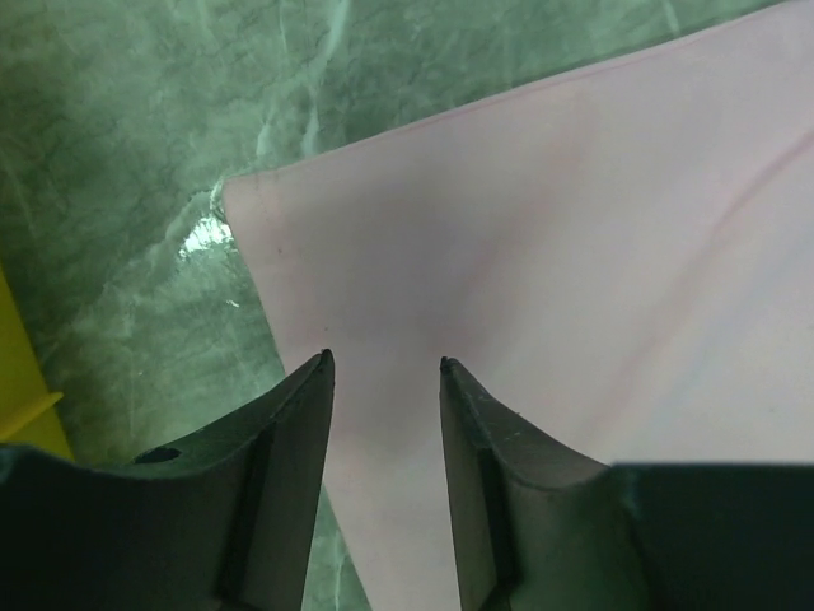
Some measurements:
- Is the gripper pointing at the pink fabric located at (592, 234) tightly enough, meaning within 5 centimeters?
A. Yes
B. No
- B. No
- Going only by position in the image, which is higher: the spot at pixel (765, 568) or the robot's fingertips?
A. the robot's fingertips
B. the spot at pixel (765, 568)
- A. the robot's fingertips
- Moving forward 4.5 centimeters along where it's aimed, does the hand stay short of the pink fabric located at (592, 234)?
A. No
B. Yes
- B. Yes
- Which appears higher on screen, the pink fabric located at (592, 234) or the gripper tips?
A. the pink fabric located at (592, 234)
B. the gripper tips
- A. the pink fabric located at (592, 234)
